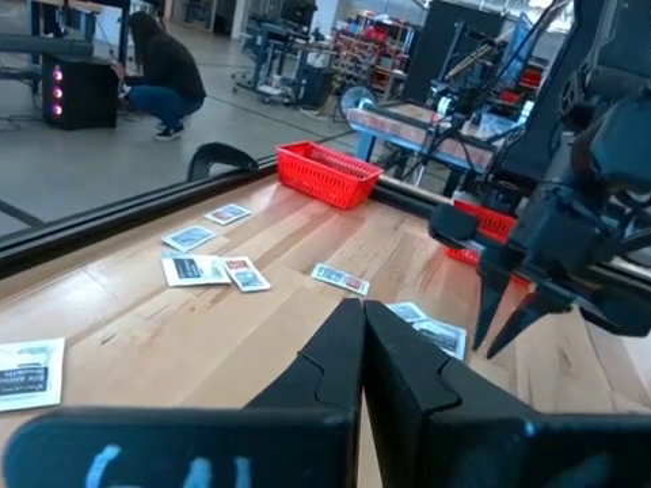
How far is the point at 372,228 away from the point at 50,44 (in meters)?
3.148

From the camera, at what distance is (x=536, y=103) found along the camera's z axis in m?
0.618

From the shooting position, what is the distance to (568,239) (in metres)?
0.328

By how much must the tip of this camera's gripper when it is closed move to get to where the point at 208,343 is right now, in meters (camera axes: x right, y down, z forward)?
(-0.099, 0.055, 0.220)

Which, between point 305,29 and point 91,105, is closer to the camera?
point 91,105

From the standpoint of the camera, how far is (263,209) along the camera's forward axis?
58.8cm

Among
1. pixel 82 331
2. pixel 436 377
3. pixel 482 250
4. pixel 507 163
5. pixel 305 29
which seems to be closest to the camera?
pixel 436 377

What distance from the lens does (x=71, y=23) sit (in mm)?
3059

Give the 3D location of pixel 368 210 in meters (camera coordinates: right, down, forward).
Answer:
(0.067, -0.052, 0.687)

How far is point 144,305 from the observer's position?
350 millimetres

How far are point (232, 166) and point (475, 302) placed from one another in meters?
0.402

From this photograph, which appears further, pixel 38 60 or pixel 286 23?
pixel 286 23

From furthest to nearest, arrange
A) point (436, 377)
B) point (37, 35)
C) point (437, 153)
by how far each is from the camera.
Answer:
point (37, 35), point (437, 153), point (436, 377)

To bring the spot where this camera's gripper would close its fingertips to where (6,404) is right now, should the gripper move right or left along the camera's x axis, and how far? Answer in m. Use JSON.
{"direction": "left", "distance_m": 0.188}

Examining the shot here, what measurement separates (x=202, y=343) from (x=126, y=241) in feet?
0.535

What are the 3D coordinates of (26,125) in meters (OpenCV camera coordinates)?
(-1.894, -0.751, 2.772)

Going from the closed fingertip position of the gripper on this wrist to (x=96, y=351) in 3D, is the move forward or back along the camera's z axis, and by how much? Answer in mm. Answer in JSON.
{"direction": "forward", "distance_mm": 186}

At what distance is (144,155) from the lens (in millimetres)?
2795

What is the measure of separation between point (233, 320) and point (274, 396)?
314 mm

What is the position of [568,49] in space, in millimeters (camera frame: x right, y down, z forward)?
(311, -249, 557)

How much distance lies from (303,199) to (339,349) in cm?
58.8

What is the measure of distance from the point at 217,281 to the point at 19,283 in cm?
15.3

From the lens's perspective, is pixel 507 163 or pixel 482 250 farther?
pixel 507 163

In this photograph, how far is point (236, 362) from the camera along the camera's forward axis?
1.047 feet

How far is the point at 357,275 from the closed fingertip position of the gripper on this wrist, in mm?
381

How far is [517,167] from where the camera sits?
2.118ft

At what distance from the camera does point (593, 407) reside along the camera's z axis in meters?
0.380
